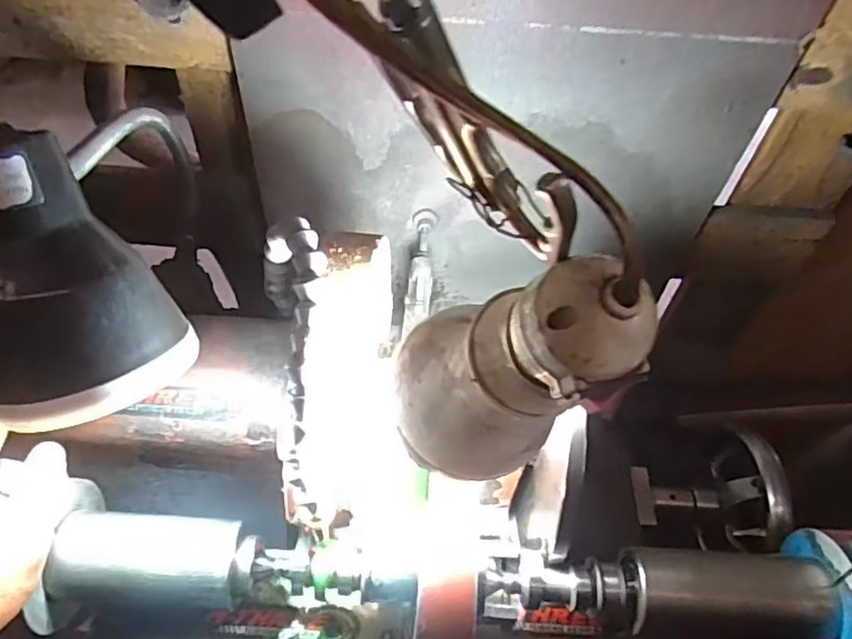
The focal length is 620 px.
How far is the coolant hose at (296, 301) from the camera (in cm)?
29.6
